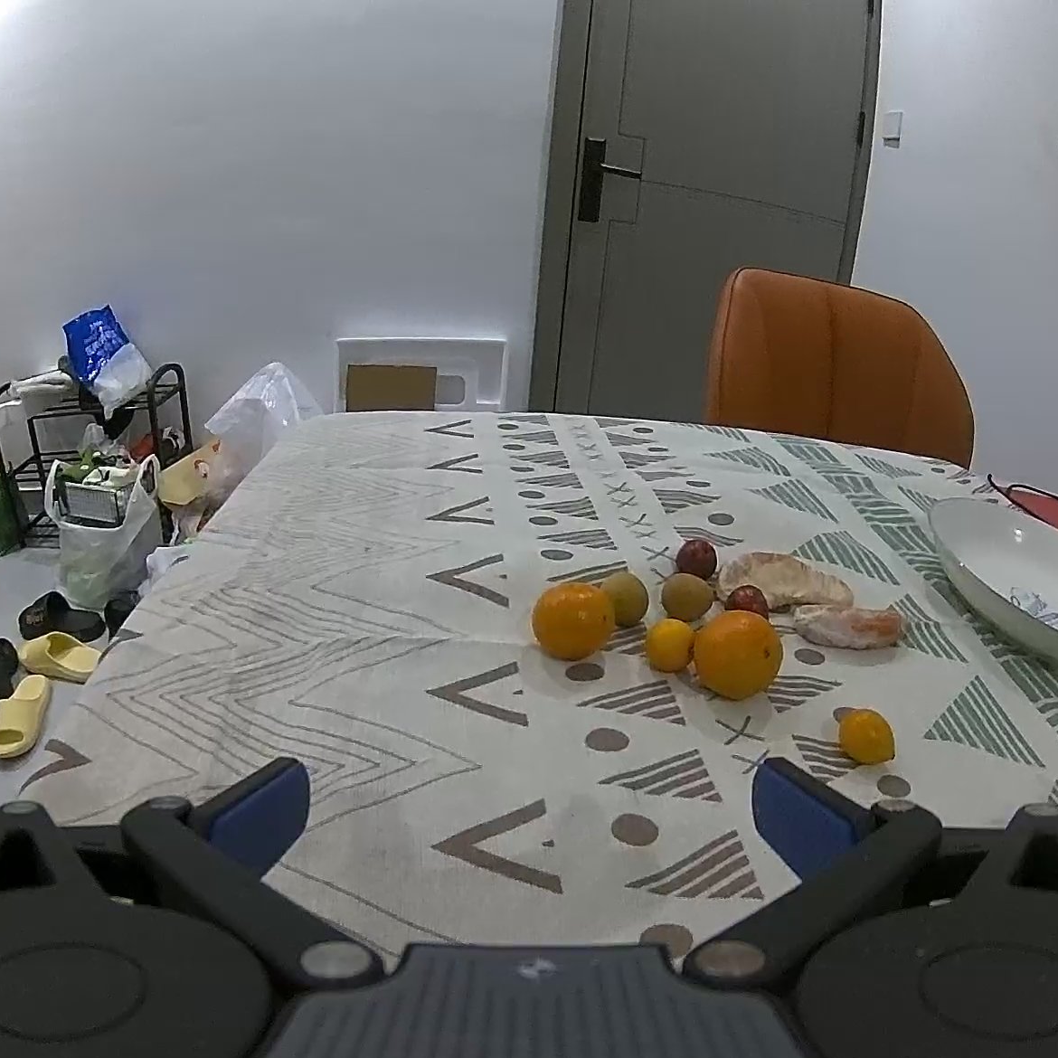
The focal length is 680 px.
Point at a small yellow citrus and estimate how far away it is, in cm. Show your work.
Pixel: (669, 642)
Endpoints: (663, 673), (673, 619)
Size in pixels = √((673 - 663)² + (673 - 619)²) = 55 px
Real size ≈ 2.6 cm
Depth = focal length × real size / size in pixels = 680 × 2.6 / 55 = 32.1 cm
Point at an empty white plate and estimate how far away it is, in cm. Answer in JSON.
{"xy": [1039, 580], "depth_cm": 41.5}
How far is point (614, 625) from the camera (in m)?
0.35
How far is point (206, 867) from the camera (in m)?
0.07
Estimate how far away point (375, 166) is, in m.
1.42
